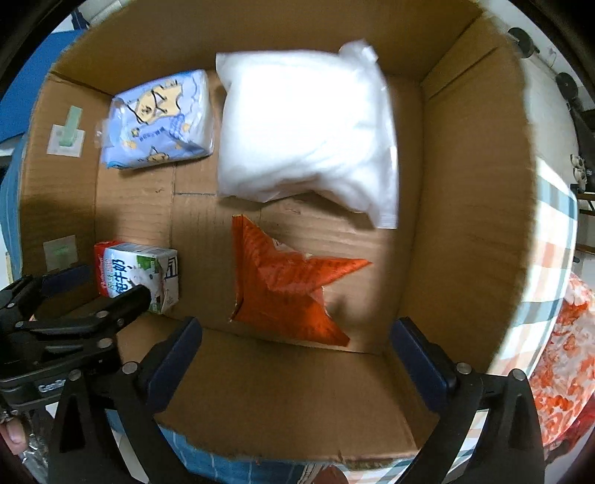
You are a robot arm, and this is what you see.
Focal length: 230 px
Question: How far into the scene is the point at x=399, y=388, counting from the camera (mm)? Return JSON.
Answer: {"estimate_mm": 133}

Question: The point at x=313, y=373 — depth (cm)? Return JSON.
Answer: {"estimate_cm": 15.2}

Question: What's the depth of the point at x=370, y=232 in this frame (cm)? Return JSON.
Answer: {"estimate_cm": 16.1}

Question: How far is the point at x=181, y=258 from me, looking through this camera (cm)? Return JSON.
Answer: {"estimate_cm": 18.0}

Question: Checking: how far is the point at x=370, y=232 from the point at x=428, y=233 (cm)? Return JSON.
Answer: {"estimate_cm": 4.3}

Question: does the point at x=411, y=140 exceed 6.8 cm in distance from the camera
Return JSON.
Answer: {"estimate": true}

